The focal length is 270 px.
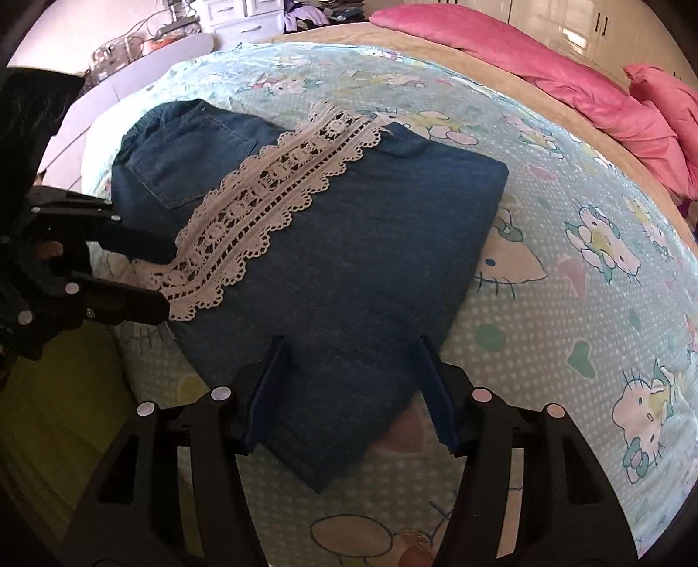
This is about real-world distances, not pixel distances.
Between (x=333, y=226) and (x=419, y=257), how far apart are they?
0.052 metres

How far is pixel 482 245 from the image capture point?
0.148 meters

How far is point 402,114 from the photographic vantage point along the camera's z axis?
255mm

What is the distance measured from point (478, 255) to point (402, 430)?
104 mm

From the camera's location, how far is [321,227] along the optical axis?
15.1 centimetres

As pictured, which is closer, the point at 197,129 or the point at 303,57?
the point at 197,129

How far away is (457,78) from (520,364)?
1.589ft

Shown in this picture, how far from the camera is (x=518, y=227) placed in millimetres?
162

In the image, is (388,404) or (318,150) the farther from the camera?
(318,150)

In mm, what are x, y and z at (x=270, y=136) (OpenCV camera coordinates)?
(-68, -121, 200)

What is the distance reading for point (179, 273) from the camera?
0.133m

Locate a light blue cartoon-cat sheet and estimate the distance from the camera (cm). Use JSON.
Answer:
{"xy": [567, 270], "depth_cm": 14.3}

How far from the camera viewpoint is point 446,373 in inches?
3.37

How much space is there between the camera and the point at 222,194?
157 mm

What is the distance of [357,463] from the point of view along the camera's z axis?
0.089 meters

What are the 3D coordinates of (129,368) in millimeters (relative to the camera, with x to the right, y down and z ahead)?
(-125, 51, 108)

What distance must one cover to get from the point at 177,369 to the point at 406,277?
0.417ft

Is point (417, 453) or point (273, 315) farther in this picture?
point (273, 315)
